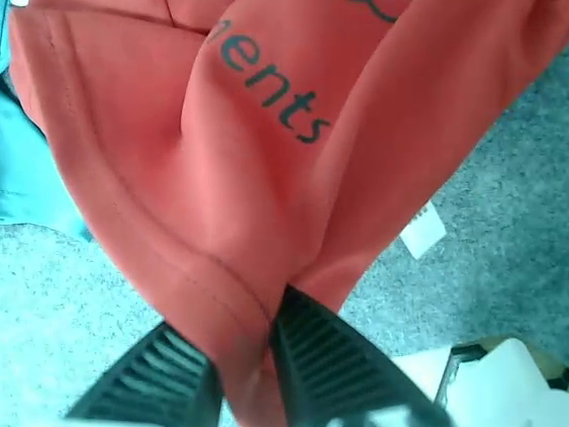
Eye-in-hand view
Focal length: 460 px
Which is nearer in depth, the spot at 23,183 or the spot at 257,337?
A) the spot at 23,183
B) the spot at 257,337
B
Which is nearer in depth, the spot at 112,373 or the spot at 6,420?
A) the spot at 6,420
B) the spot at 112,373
B
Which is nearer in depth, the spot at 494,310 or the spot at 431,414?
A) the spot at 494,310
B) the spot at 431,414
B
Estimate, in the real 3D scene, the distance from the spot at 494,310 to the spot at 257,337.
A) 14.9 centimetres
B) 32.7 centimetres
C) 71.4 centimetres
A
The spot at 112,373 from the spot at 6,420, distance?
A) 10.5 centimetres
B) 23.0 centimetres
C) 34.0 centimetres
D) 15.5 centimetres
B
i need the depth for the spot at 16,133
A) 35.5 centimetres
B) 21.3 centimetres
B
